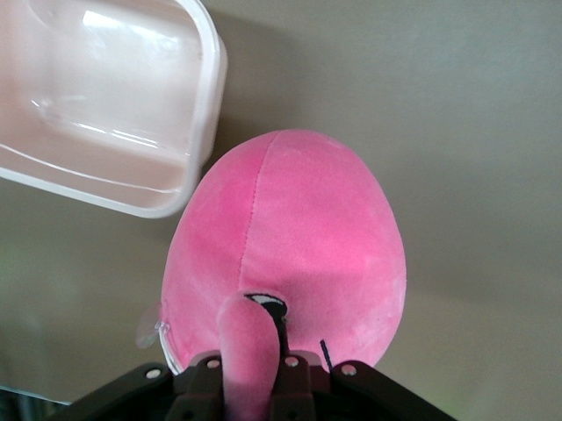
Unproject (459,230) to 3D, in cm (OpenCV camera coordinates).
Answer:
(25.6, 2.6, 49.2)

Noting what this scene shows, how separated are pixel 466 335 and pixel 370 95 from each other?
425 millimetres

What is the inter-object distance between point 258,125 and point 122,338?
49.0 centimetres

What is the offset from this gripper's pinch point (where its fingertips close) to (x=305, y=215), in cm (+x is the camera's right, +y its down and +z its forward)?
(2.2, -5.8, 0.5)

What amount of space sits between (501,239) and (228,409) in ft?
1.687

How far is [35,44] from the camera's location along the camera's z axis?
459mm

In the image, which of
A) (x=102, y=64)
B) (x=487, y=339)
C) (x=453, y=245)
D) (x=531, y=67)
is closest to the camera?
(x=531, y=67)

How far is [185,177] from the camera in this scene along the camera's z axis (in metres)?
0.346

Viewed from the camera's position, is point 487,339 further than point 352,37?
Yes

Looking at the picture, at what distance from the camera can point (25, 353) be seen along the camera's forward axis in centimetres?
69.1

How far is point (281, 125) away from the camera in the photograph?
462mm

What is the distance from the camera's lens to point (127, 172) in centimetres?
43.7

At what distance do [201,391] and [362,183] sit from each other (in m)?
0.135

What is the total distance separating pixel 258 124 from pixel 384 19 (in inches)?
7.85

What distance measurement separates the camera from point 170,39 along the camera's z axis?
1.430ft

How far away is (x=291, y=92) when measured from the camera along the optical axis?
1.458ft

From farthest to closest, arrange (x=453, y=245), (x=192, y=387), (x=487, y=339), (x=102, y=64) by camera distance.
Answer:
(x=487, y=339) > (x=453, y=245) > (x=102, y=64) > (x=192, y=387)

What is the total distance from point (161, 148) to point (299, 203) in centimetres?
37.4

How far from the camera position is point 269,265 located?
0.505ft

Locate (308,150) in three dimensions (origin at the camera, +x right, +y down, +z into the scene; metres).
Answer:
(0.014, -0.035, 0.194)

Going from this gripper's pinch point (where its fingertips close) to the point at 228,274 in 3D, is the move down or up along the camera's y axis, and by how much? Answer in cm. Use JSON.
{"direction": "up", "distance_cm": 3.1}

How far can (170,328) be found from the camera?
16.7 cm

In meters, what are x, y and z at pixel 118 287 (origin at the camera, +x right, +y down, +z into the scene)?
(-0.292, 0.133, 0.600)

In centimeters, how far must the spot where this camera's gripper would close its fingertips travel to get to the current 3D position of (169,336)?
4.5

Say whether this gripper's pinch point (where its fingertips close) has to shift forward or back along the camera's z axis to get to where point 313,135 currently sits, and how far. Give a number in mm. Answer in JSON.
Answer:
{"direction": "forward", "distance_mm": 47}

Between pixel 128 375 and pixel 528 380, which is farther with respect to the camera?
pixel 528 380

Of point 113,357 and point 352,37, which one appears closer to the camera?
point 352,37
